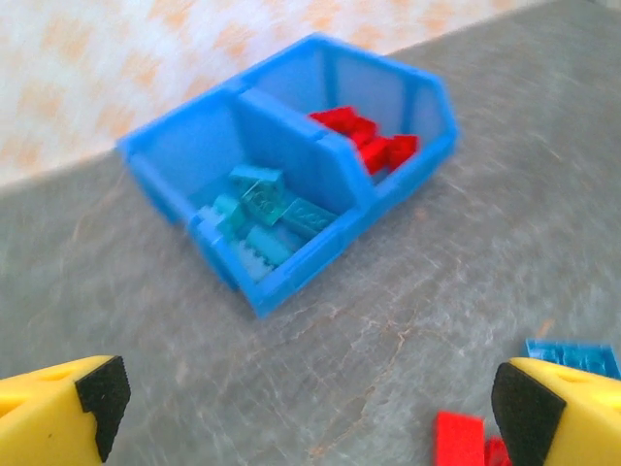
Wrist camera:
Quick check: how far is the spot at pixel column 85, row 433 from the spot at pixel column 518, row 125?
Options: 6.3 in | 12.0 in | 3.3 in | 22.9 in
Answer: 22.9 in
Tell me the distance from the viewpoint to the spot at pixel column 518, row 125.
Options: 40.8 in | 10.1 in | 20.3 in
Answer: 20.3 in
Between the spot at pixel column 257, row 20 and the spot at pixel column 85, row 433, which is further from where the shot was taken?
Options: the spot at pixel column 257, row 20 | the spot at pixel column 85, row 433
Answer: the spot at pixel column 257, row 20
